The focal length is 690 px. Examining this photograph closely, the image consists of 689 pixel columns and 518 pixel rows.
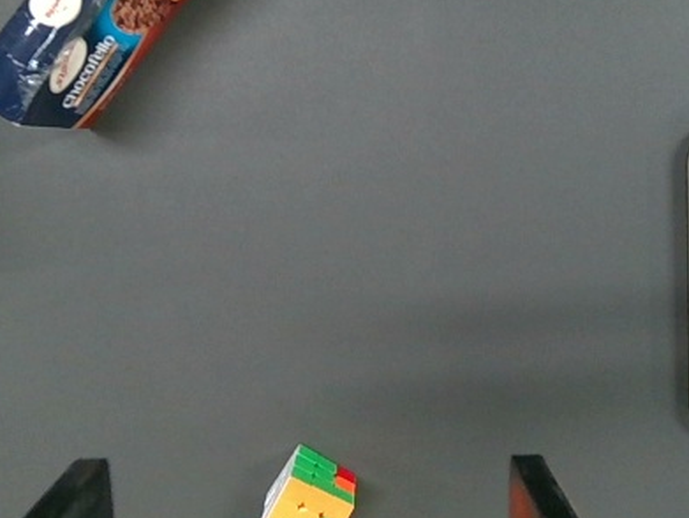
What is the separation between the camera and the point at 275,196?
0.543 m

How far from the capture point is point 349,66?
0.526 metres

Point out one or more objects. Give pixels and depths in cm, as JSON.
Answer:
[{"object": "cube", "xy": [307, 503], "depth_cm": 52.9}]

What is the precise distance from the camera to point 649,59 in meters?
0.523

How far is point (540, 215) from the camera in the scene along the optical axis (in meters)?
0.545

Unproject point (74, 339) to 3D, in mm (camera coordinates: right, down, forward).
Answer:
(-221, 65, 564)

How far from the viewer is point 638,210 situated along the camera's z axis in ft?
1.781

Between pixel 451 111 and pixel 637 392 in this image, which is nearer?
pixel 451 111

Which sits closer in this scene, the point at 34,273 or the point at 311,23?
the point at 311,23

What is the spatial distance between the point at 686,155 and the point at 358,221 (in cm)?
26.6

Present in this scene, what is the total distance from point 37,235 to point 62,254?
0.081ft

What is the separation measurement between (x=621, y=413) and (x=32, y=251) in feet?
1.648

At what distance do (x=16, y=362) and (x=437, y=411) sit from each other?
1.150ft

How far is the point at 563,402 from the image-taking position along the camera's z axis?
570 millimetres

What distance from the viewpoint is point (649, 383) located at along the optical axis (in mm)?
567

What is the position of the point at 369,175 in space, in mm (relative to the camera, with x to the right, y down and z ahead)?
(20, -66, 540)

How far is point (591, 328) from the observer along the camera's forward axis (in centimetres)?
56.0

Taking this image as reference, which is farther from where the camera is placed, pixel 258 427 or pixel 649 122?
pixel 258 427
